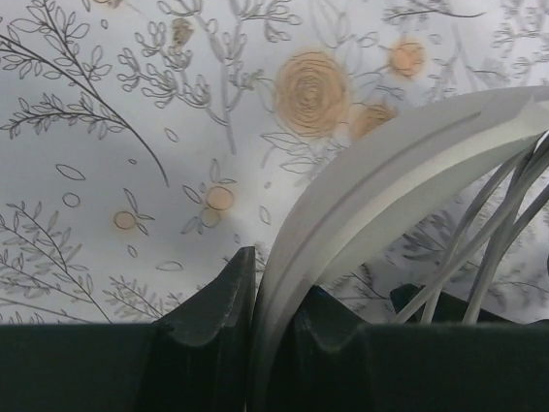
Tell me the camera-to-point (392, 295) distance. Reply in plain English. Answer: 21.2 centimetres, roughly.
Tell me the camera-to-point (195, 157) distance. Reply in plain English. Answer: 16.9 centimetres, roughly.
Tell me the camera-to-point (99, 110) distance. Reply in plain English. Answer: 15.1 centimetres, roughly.
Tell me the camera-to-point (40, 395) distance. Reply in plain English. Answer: 3.0 centimetres, roughly.
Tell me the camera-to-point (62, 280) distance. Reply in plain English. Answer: 16.0 centimetres, roughly.
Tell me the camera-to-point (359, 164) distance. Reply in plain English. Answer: 8.9 centimetres, roughly.
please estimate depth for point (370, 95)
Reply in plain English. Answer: It's roughly 19.2 centimetres from the lens.
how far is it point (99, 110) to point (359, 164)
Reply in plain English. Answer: Looks like 11.2 centimetres.
